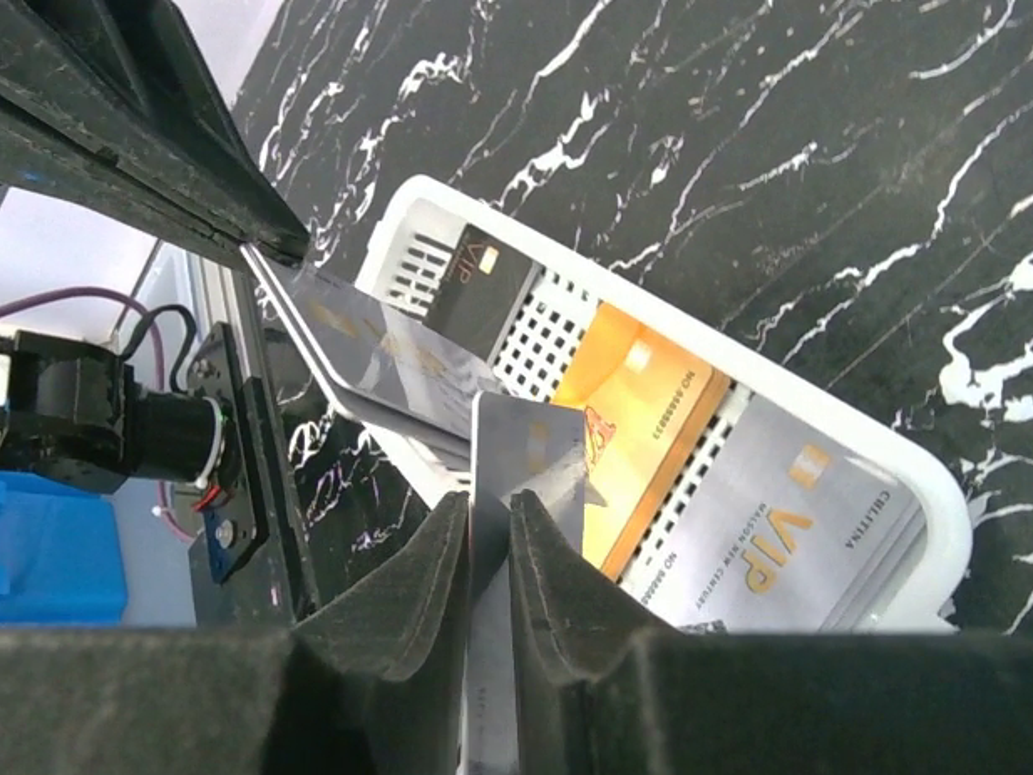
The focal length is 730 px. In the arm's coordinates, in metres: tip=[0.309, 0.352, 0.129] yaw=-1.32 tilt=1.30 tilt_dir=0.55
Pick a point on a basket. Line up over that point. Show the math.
Basket: pixel (429, 213)
Spot straight below the gripper: (735, 541)
Gap right in the picture ≈ -0.122 m
Gap up in the picture ≈ 0.159 m
Picture right, in the arm's axes = (cos(yaw), sin(yaw)) = (cos(-1.32), sin(-1.32)) = (0.248, -0.969)
Picture up, in the arm's axes = (-sin(yaw), cos(yaw)) = (0.969, 0.248)
Move = gap right × picture right + gap up × picture up = -0.122 × (0.248, -0.969) + 0.159 × (0.969, 0.248) = (0.124, 0.158) m
Target = tip + move = (0.309, 0.352) + (0.124, 0.158) = (0.433, 0.510) m
Length of the move = √(0.124² + 0.158²) = 0.201 m
Lined up already (within 0.02 m)? 0.201 ≥ 0.02, so no
